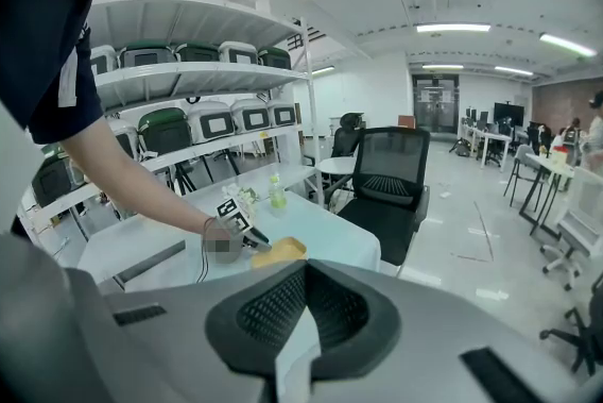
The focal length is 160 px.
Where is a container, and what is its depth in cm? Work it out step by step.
Location: (278, 252)
Opposite edges: (251, 256), (305, 246)
Size in pixels = √((305 - 251)² + (256 - 246)²) = 55 px
True size ≈ 17.1 cm
Distance from the camera = focal length · true size / size in pixels = 160 · 17.1 / 55 = 49.7 cm
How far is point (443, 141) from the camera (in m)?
4.42
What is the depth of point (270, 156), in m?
3.95
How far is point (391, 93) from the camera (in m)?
3.75
